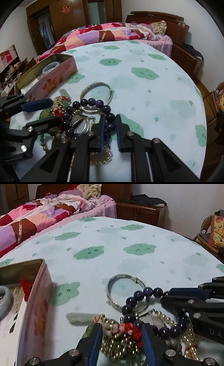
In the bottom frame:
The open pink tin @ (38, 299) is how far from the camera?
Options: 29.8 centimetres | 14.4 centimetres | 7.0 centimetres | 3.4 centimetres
14.4 centimetres
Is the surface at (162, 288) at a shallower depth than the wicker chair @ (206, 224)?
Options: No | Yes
Yes
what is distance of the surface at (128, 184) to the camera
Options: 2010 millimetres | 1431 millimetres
1431 millimetres
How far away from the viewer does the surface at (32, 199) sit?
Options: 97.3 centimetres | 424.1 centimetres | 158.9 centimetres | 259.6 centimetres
259.6 centimetres
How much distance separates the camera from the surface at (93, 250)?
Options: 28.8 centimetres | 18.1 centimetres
28.8 centimetres
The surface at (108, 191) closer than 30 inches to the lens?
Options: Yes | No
No
